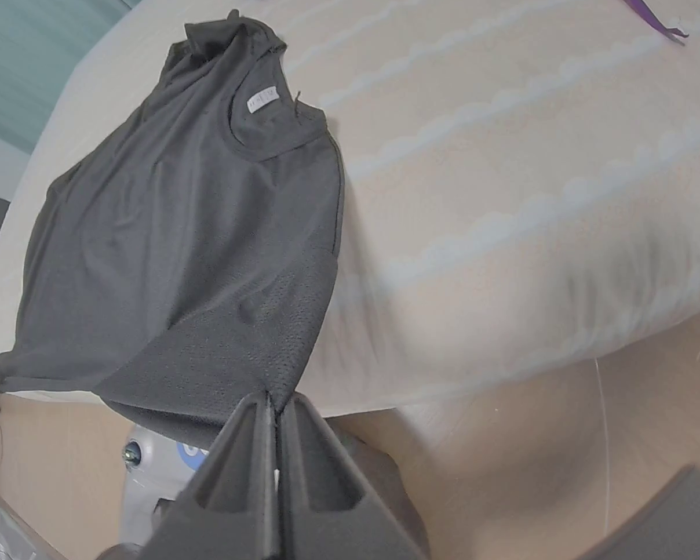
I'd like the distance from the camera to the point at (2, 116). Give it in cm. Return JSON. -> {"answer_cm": 98.2}
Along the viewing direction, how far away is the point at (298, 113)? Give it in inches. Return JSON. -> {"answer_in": 8.8}
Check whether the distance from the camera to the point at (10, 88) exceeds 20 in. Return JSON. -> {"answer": true}
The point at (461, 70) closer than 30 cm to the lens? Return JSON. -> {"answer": true}
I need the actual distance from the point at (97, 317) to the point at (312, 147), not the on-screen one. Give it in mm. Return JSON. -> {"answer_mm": 279}
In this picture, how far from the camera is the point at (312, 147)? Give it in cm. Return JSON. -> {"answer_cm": 20.9}
